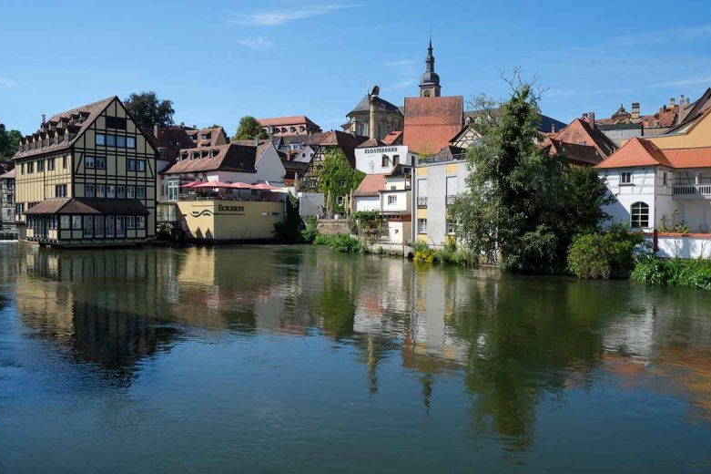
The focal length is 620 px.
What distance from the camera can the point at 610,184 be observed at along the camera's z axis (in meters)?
33.1

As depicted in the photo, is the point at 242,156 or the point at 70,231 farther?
the point at 242,156

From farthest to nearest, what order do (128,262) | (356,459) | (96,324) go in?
(128,262) > (96,324) > (356,459)

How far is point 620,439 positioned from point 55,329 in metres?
14.0

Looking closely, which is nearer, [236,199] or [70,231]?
[70,231]

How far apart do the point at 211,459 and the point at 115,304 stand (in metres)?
13.6

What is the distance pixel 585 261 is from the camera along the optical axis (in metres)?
28.9

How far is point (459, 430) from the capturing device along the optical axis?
9865 mm

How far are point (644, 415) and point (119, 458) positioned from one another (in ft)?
28.0

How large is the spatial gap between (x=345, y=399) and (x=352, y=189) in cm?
5048

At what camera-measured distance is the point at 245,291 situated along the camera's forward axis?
24.6 metres

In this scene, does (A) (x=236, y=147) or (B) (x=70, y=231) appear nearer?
(B) (x=70, y=231)

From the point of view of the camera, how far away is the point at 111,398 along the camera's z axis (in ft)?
36.2

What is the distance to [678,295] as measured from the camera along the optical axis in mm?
24239

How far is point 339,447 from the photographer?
920 centimetres

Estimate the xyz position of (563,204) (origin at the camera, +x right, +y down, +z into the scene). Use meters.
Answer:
(10.50, -1.63, 31.19)

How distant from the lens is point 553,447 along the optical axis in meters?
9.34

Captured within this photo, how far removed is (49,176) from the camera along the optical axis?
4971 centimetres

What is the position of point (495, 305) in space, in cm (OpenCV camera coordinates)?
(485, 238, 2143)

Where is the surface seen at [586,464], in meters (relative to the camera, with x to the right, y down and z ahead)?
(3.25, 3.19, 8.72)

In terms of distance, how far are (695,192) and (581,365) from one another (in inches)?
928

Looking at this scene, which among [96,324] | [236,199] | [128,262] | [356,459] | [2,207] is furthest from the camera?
[2,207]

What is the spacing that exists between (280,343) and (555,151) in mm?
28196
